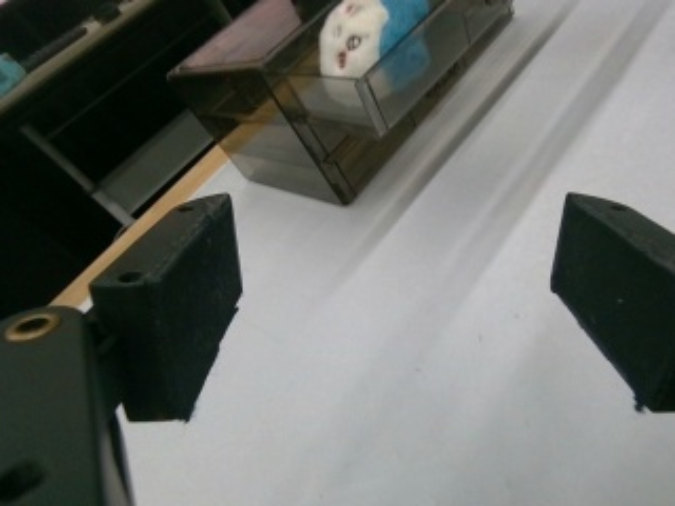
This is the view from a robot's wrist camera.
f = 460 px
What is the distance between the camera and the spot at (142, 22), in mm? 1029 millimeters
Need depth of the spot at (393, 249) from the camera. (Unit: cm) 26.0 centimeters
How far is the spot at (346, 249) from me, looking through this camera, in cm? 27.9 centimeters
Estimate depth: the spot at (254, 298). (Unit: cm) 29.2 centimeters
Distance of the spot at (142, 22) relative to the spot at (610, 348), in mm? 1178 millimeters
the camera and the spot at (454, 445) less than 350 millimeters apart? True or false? true
